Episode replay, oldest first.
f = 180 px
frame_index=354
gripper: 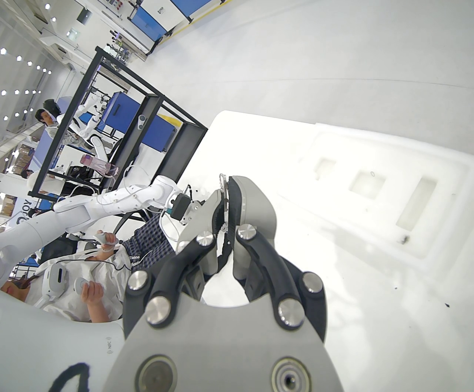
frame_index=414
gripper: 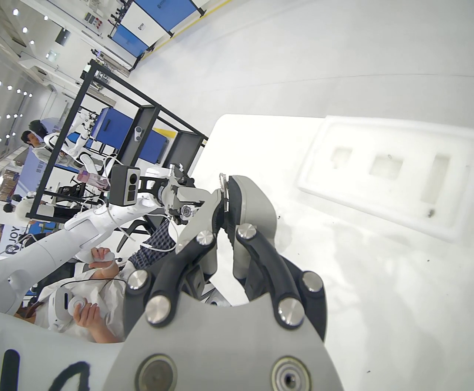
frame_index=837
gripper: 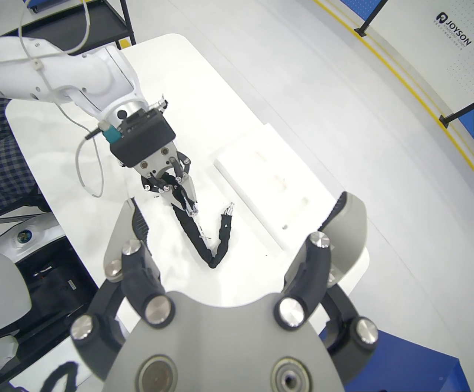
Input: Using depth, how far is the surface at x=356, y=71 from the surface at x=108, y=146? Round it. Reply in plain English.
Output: Looks like 246 cm.
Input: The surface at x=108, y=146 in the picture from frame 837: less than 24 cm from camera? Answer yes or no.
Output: No.
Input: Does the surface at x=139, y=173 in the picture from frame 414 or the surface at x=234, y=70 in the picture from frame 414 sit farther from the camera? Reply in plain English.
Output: the surface at x=234, y=70 in the picture from frame 414
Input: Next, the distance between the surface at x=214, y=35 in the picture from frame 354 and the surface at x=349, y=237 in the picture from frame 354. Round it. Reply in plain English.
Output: About 374 cm apart.
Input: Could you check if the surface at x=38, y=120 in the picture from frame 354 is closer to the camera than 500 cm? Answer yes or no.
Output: Yes.
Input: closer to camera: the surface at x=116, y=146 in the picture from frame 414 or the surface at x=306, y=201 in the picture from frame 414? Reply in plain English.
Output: The surface at x=306, y=201 in the picture from frame 414 is nearer.
